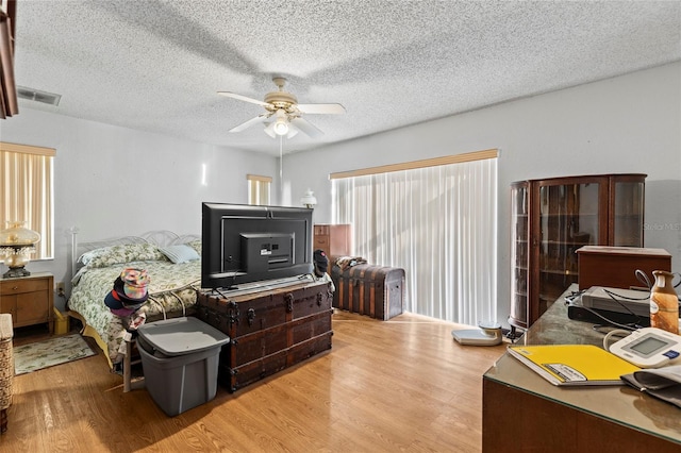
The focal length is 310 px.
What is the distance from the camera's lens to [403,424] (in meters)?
1.93

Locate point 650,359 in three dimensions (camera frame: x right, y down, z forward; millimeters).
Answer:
(874, 376, 882)

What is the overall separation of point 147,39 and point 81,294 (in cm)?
258

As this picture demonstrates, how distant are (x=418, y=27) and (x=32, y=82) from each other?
339 cm

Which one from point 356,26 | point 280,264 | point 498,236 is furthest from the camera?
point 498,236

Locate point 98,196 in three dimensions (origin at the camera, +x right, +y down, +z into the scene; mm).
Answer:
(-3111, -390, 4020)

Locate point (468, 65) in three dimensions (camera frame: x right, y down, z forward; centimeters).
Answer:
(103, -130, 252)

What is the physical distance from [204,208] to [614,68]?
348cm

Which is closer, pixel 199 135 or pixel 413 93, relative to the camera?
pixel 413 93

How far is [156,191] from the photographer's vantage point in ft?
14.9

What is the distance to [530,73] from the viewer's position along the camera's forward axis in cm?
267

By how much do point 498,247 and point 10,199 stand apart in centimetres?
540

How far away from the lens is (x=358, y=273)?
166 inches

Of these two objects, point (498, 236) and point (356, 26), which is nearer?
point (356, 26)

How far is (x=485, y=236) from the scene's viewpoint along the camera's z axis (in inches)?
139

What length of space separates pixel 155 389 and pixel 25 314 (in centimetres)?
234

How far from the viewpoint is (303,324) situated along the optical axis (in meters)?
2.77

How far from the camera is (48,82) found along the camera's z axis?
9.36 feet

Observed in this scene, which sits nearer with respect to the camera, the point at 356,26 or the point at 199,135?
the point at 356,26

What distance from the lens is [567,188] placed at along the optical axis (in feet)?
8.99

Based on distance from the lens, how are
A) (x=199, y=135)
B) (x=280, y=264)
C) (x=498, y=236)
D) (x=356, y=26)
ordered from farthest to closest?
(x=199, y=135), (x=498, y=236), (x=280, y=264), (x=356, y=26)

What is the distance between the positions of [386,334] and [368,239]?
5.24ft

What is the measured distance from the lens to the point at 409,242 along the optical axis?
166 inches
